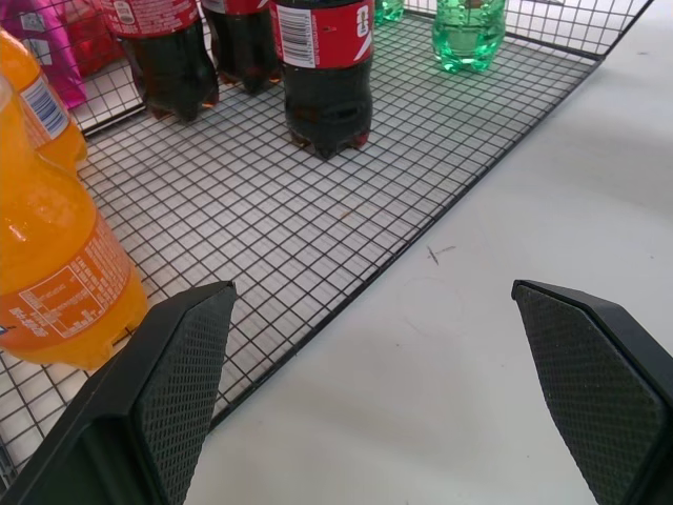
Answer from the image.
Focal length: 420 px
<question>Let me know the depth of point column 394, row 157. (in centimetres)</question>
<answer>It's roughly 29.0 centimetres from the lens.</answer>
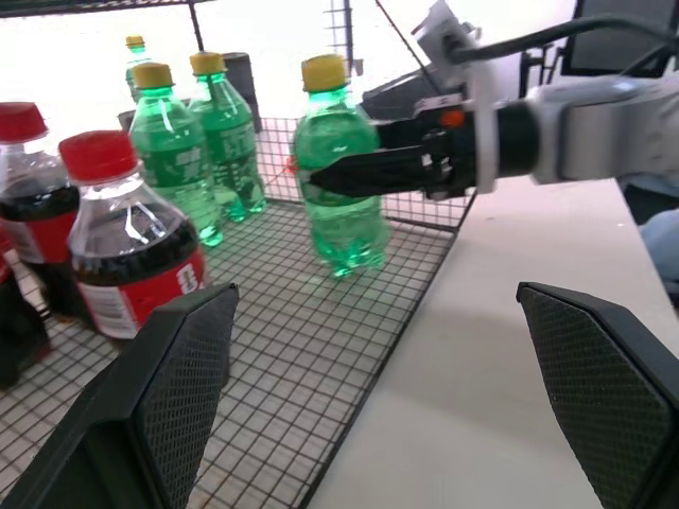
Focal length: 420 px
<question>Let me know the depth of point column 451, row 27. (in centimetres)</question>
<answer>It's roughly 24.2 centimetres from the lens.</answer>
